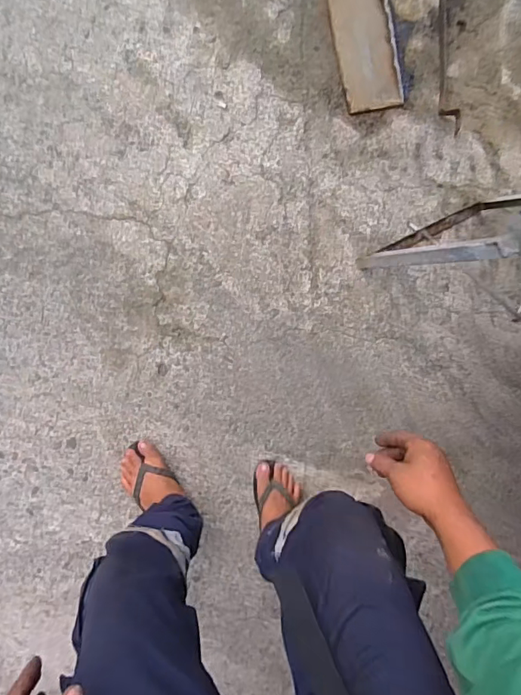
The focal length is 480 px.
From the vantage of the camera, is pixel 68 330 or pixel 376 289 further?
pixel 376 289

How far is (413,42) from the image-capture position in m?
1.150

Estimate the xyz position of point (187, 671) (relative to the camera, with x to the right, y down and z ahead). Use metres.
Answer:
(-0.087, 0.379, 0.574)

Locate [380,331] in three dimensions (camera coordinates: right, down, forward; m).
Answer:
(0.286, -0.042, 1.180)

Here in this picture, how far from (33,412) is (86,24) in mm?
872

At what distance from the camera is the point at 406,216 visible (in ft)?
3.844

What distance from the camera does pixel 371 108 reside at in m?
1.135

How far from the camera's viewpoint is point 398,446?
2.091ft

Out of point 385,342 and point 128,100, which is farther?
point 385,342

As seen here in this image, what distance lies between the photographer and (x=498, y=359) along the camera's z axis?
1.260 meters

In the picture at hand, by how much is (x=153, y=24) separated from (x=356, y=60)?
0.473 metres

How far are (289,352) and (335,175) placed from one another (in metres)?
0.430

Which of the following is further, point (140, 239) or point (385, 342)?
point (385, 342)

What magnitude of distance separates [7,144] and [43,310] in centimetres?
36.9

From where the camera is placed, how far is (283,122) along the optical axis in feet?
3.618

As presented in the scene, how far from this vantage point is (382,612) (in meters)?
0.542

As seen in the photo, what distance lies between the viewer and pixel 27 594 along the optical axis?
1099 millimetres

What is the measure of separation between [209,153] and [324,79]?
32.5 cm

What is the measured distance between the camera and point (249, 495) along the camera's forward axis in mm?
1153

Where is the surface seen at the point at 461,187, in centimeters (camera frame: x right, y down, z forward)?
(48.8, -39.4, 119.8)

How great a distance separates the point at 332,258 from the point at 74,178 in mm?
612
